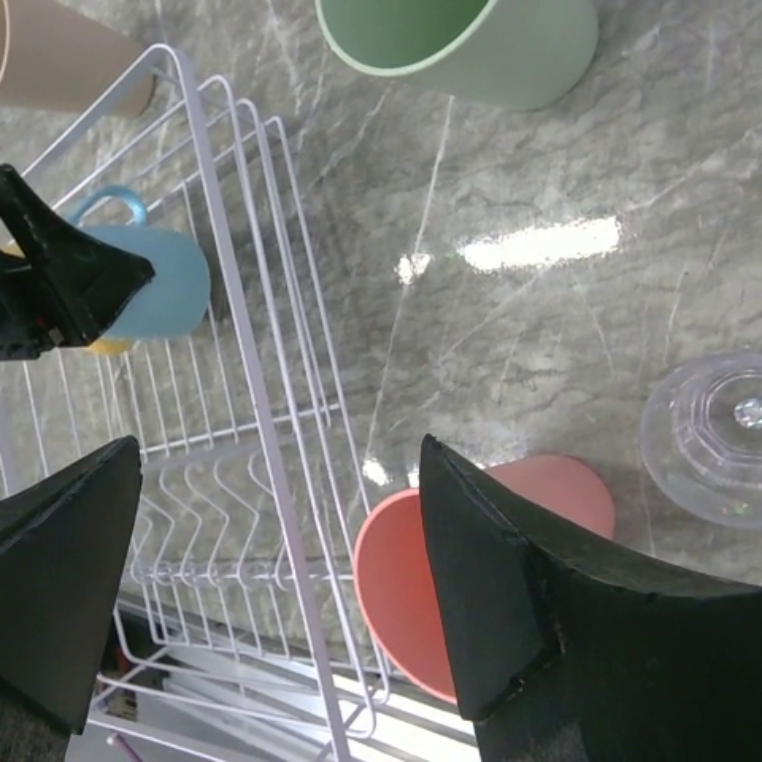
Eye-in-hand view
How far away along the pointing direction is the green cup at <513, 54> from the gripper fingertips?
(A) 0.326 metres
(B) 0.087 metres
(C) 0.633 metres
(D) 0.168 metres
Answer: D
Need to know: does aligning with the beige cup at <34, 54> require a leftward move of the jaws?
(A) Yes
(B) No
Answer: A
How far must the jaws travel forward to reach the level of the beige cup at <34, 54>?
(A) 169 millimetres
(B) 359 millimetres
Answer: B
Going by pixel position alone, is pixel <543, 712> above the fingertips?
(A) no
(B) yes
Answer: A
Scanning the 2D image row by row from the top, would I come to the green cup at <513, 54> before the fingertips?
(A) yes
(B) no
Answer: A
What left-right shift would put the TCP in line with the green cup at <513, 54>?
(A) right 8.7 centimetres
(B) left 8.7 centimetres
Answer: A
